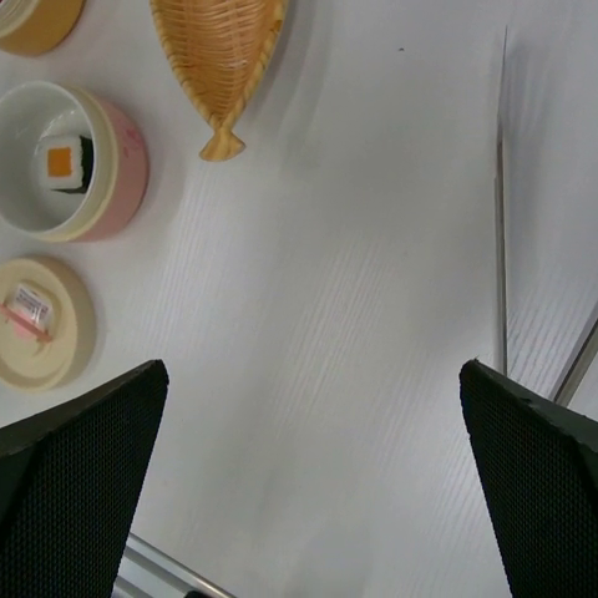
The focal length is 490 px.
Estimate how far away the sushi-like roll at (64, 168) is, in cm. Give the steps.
True span ~ 4.1 cm
Edge pixels: (64, 136), (64, 192)
Span in the image = 192 - 136 = 56 px
Depth = focal length * true span / span in the image = 490 * 4.1 / 56 = 35.9 cm
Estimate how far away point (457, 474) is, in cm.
33.3
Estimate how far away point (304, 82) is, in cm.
34.4
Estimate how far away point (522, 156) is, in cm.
30.8
